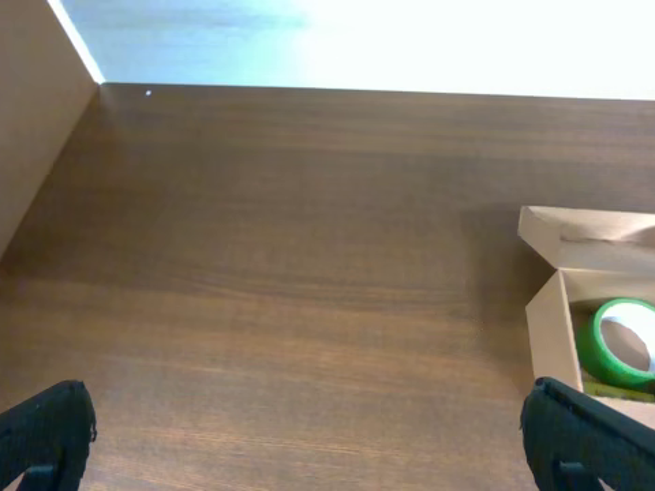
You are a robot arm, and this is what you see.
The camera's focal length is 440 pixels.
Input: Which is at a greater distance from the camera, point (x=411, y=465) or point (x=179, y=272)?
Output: Probably point (x=179, y=272).
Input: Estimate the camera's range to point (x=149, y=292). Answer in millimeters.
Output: 594 mm, roughly.
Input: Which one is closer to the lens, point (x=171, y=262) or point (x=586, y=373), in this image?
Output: Point (x=586, y=373) is in front.
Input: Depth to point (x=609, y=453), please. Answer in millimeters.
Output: Somewhere near 70 mm.
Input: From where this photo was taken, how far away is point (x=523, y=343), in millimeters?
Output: The depth is 537 mm.
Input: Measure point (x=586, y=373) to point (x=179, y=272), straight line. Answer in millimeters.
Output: My estimate is 522 mm.
